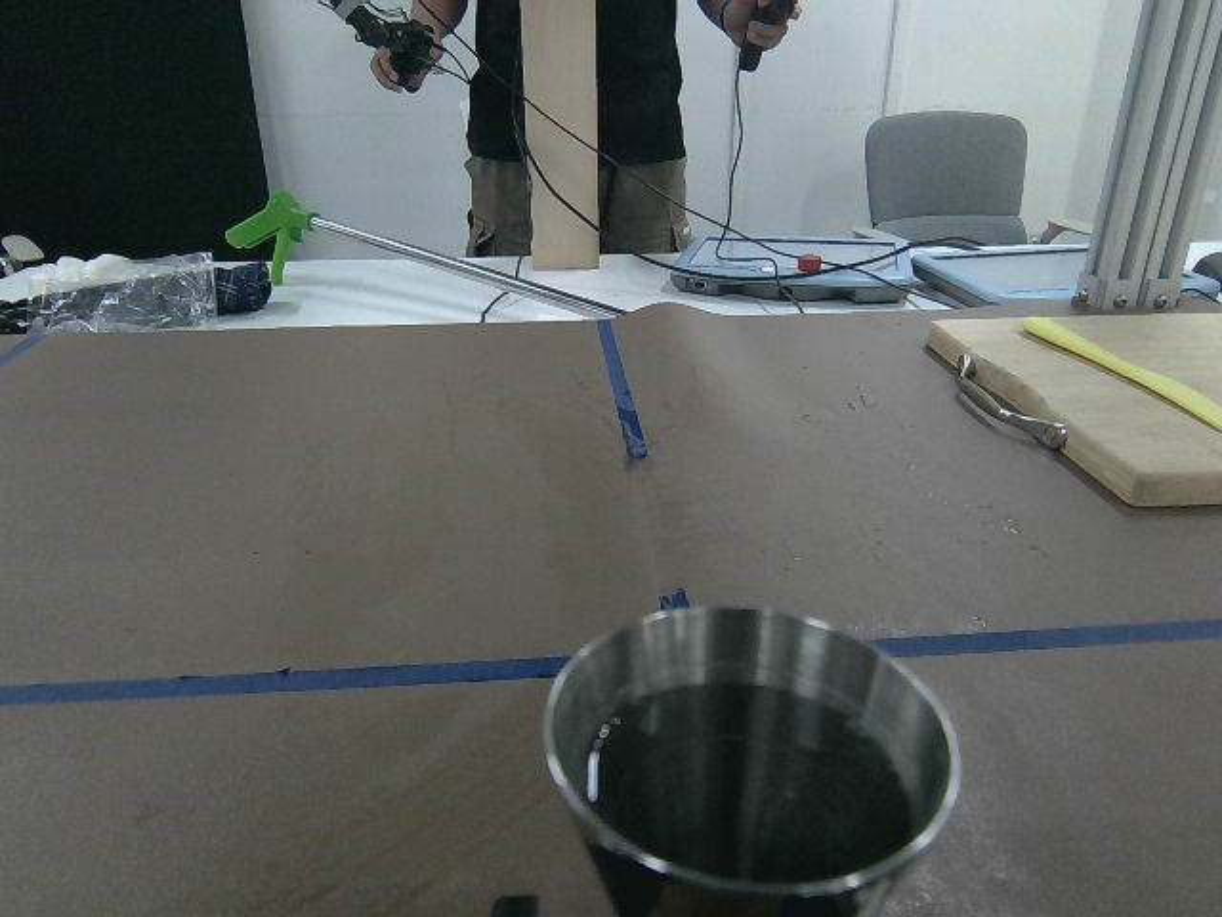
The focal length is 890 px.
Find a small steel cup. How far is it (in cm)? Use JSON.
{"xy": [722, 696], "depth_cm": 17.1}
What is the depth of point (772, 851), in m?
0.167
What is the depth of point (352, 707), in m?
0.281
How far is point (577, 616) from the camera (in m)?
0.325
